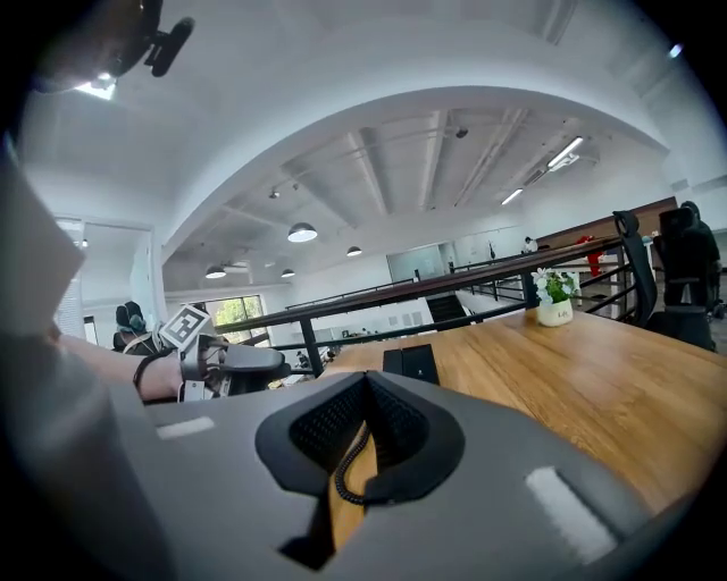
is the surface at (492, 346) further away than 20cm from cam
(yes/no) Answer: yes
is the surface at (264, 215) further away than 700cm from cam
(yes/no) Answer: no
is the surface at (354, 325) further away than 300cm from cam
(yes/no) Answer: yes
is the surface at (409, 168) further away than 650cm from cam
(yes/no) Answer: no
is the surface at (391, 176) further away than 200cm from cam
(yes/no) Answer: yes
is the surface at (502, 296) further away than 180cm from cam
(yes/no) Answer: yes
